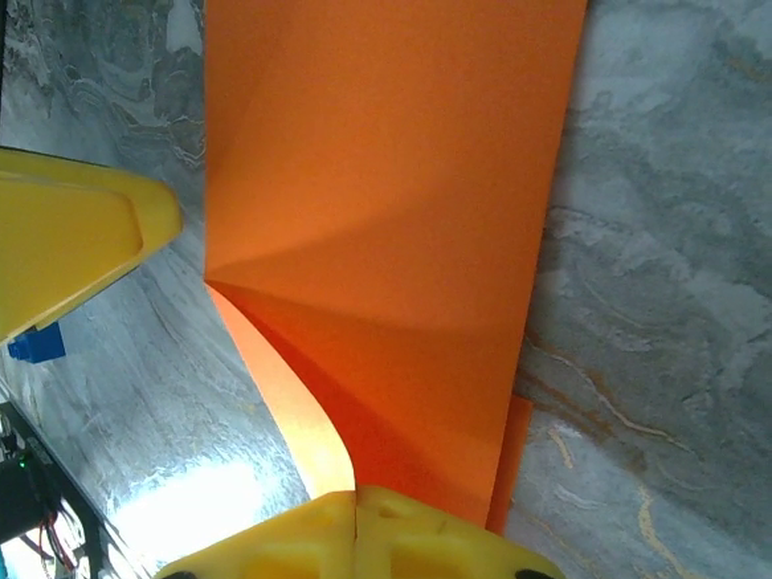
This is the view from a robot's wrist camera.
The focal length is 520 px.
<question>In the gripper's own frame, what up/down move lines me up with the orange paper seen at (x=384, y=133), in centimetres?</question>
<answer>6.0 centimetres up</answer>
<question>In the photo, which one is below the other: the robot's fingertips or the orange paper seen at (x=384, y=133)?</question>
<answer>the robot's fingertips</answer>
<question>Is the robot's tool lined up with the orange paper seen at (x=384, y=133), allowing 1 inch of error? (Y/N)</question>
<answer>N</answer>
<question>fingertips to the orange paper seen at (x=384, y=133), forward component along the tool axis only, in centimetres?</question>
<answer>5.1 centimetres</answer>
